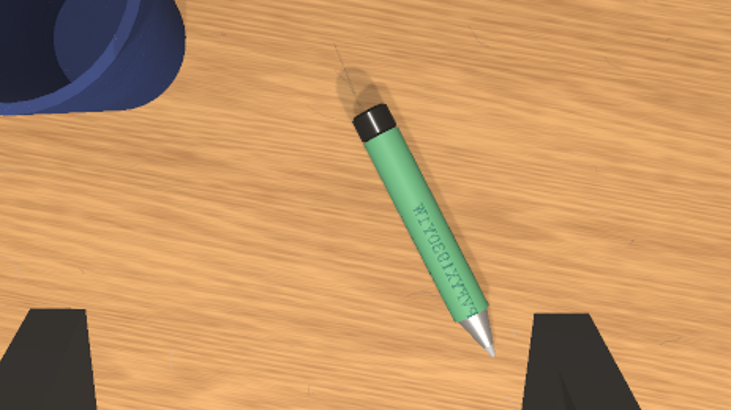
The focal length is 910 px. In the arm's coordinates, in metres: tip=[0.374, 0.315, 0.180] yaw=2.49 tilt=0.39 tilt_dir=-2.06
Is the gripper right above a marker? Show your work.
Marker: pixel (425, 223)
Spot straight below the gripper: (342, 274)
Error right in the image ~ 0.027 m
Error up in the image ~ 0.018 m
Image right, in the arm's axes = (cos(yaw), sin(yaw)) = (cos(2.49), sin(2.49)) = (-0.795, 0.606)
Image up, in the arm's axes = (-sin(yaw), cos(yaw)) = (-0.606, -0.795)
Move = error right * image right + error up * image up = 0.027 * (-0.795, 0.606) + 0.018 * (-0.606, -0.795) = (-0.032, 0.002) m
New position = tip + move = (0.374, 0.315) + (-0.032, 0.002) = (0.342, 0.317) m
Length of the move = sqrt((-0.032)**2 + 0.002**2) = 0.032 m
Lined up (within 0.02 m)? 0.032 >= 0.02, so no
